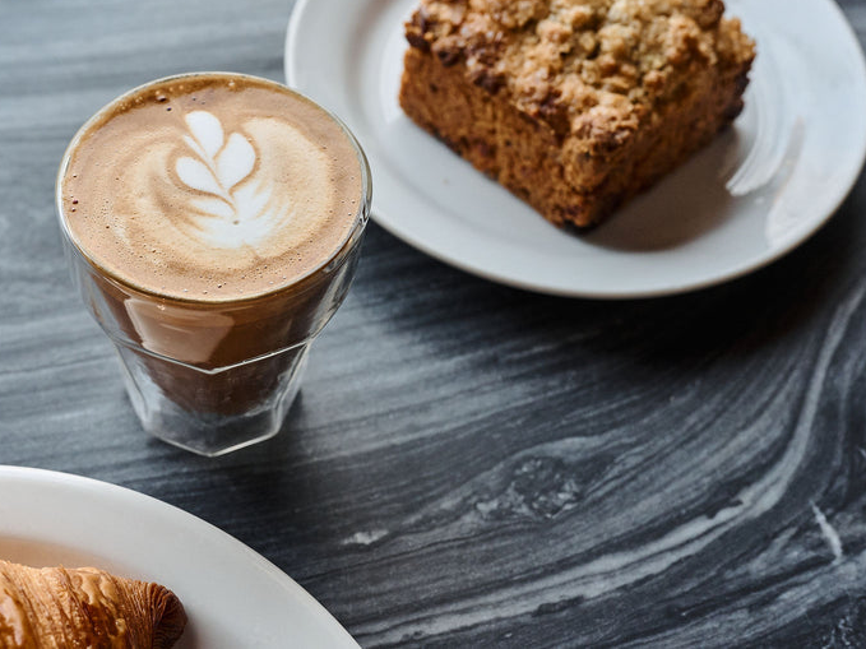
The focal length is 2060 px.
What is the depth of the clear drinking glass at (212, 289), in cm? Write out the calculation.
Endpoints: (212, 73), (212, 457)
True size ≈ 10.2 cm
Apparent size = 457 - 73 = 384 px
Depth = focal length * true size / apparent size = 2060 * 10.2 / 384 = 54.7 cm
